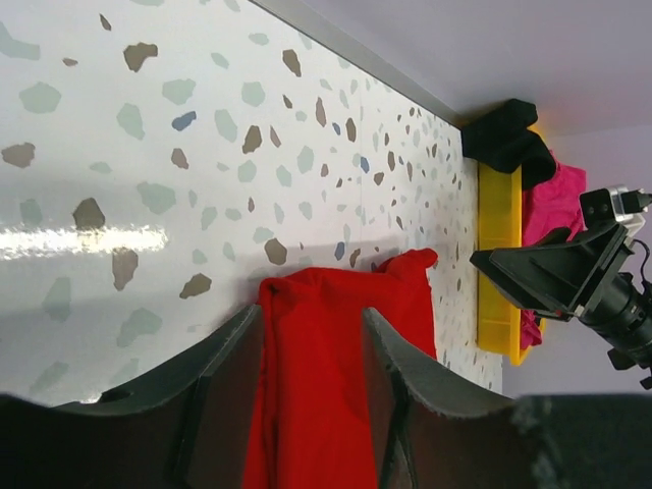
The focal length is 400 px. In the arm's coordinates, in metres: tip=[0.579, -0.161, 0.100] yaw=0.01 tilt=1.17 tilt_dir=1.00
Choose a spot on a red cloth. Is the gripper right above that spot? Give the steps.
Red cloth: at (311, 435)
Going straight down, the gripper lands at: (180, 299)
Error right in the image ≈ 0.081 m
Error up in the image ≈ -0.091 m
Image right, in the arm's axes = (cos(yaw), sin(yaw)) = (cos(0.01), sin(0.01)) = (1.000, 0.010)
Image up, in the arm's axes = (-sin(yaw), cos(yaw)) = (-0.010, 1.000)
Move = error right · image right + error up · image up = 0.081 · (1.000, 0.010) + (-0.091) · (-0.010, 1.000) = (0.082, -0.090) m
Target = tip + move = (0.579, -0.161) + (0.082, -0.090) = (0.661, -0.251) m
Length of the move = √(0.082² + (-0.090)²) = 0.122 m
Lined up (within 0.02 m)? 0.122 ≥ 0.02, so no
